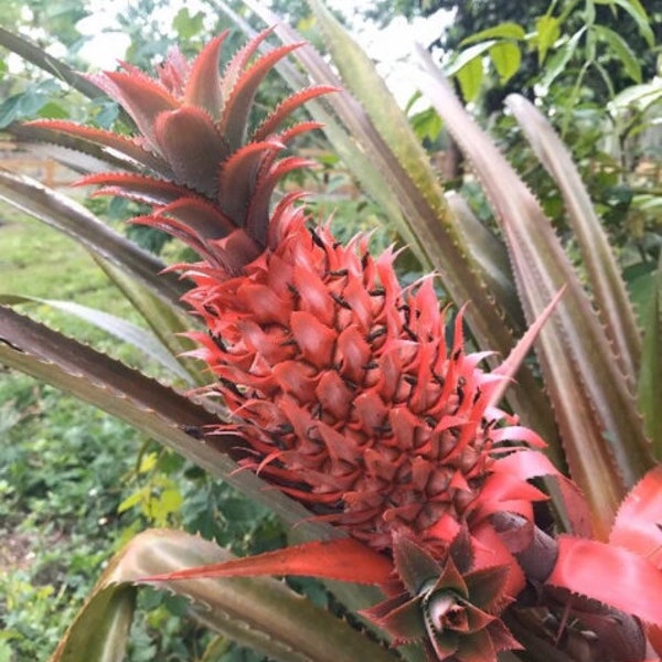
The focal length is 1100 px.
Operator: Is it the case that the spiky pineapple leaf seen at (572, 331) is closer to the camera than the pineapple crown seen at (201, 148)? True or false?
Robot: False.
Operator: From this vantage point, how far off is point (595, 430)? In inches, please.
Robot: It's roughly 22.8 inches from the lens.
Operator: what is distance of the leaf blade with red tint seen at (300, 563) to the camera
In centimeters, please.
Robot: I'd say 43.3 centimeters.
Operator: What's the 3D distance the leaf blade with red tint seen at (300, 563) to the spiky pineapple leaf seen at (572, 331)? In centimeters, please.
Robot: roughly 25.7 centimeters
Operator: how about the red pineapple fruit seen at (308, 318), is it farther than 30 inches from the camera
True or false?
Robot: False.
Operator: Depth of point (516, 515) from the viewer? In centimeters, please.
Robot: Point (516, 515) sits about 46.4 centimeters away.
